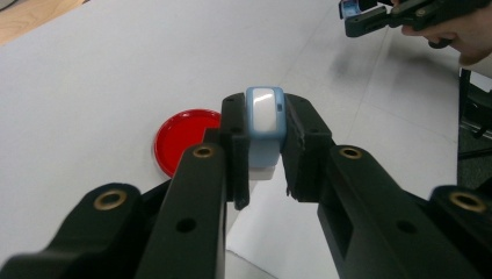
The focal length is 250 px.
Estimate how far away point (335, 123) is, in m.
0.267
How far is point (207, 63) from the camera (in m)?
0.304
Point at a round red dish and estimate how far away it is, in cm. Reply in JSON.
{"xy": [181, 130], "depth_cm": 22.8}
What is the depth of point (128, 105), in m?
0.256
